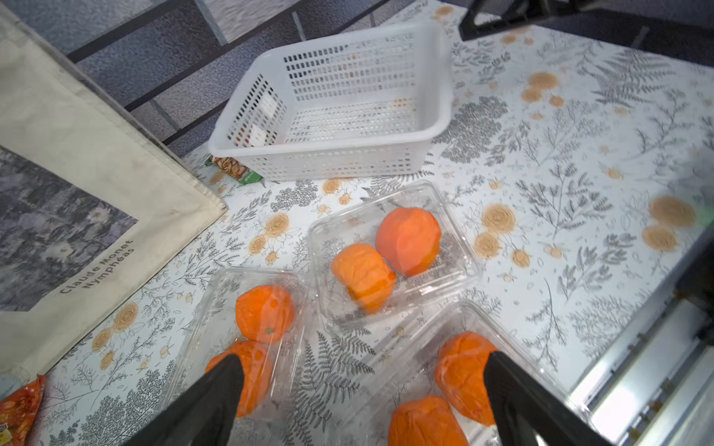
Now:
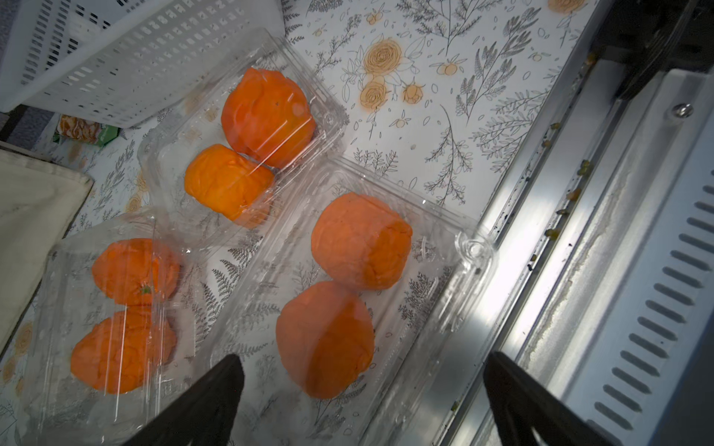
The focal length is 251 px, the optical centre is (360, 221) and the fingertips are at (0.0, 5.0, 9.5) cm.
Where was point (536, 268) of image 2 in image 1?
out of view
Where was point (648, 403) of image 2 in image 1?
out of view
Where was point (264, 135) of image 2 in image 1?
[414, 260]
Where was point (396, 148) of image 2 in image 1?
[501, 297]
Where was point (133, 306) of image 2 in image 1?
[259, 341]
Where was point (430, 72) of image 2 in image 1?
[537, 247]
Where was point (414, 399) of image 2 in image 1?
out of view
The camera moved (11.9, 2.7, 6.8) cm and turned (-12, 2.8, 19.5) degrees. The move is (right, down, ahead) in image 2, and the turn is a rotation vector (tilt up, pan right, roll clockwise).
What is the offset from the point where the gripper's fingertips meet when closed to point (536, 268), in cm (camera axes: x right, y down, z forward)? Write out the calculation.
Match in image 1: out of view, so can't triangulate
Depth ~ 17.5 cm
Right of the camera ~ 12.3 cm
Down from the camera ~ 3.1 cm
From the fingertips = (right, down, depth) - fingertips = (12.3, 3.1, 17.5) - (0.0, 5.0, 9.5) = (12.3, -1.9, 8.0) cm
Would the fingertips close on that exact spot? no
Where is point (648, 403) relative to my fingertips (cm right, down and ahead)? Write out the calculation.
Match in image 1: out of view, so can't triangulate
Depth ~ 14.2 cm
Right of the camera ~ 16.3 cm
Down from the camera ~ 9.7 cm
From the fingertips = (right, down, depth) - fingertips = (16.3, 9.7, 14.2) - (0.0, 5.0, 9.5) = (16.3, 4.7, 4.7) cm
Would the fingertips close on that exact spot? no
